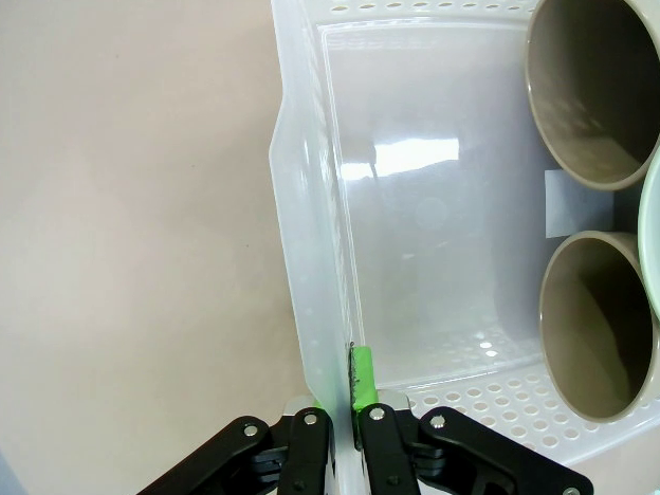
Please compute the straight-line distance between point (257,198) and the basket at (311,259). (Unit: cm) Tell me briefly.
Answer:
approx 11 centimeters
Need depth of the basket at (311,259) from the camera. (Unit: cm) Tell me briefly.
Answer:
I'd say 10 centimeters.
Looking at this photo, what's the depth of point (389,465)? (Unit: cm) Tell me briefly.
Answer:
I'd estimate 8 centimeters.
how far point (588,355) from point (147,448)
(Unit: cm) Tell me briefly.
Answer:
Roughly 30 centimeters in a straight line.
